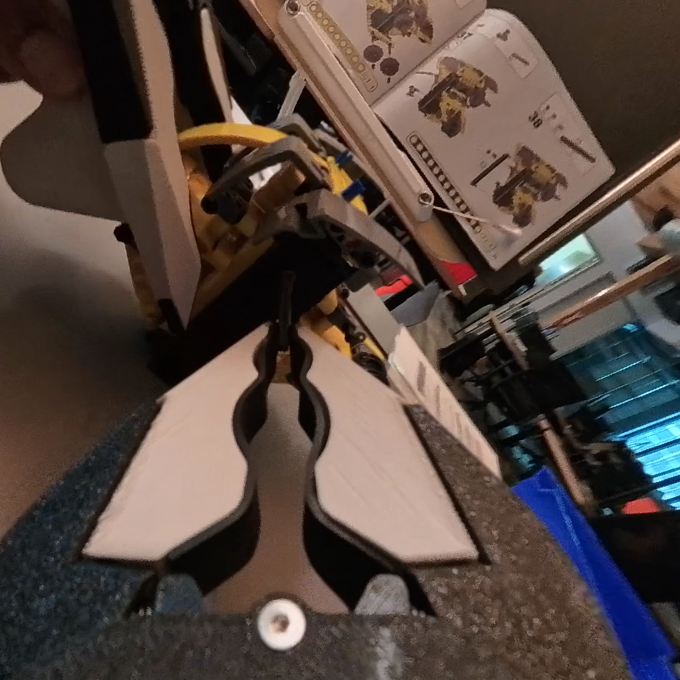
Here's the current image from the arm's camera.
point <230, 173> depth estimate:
14.2cm
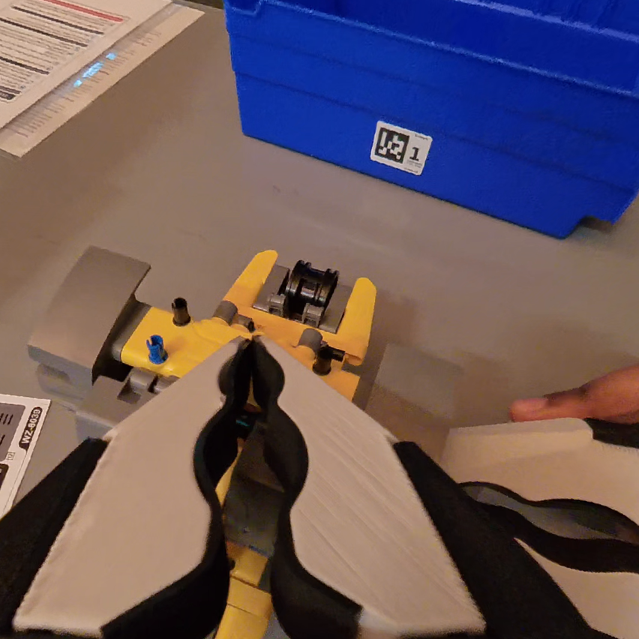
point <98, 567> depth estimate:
6.2cm
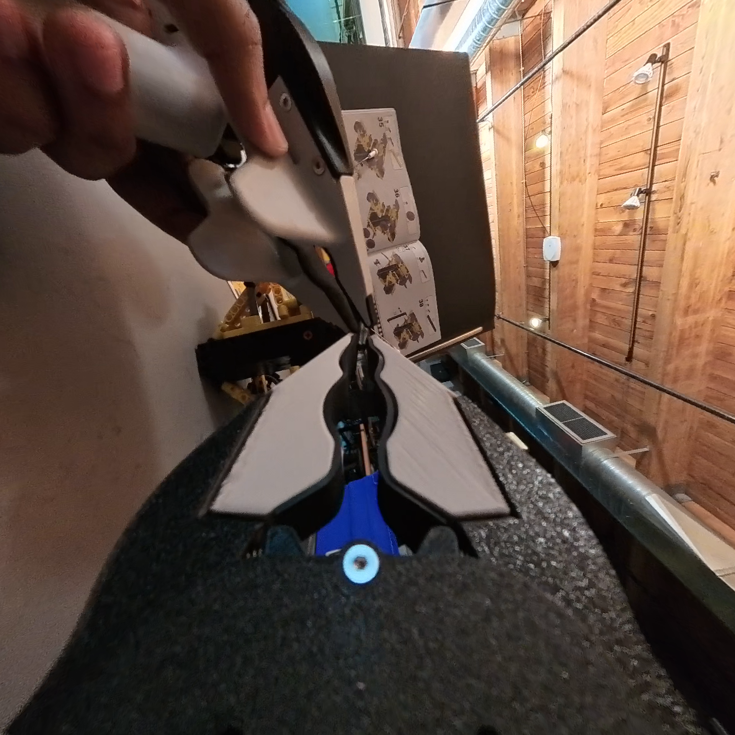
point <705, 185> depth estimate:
189.6cm
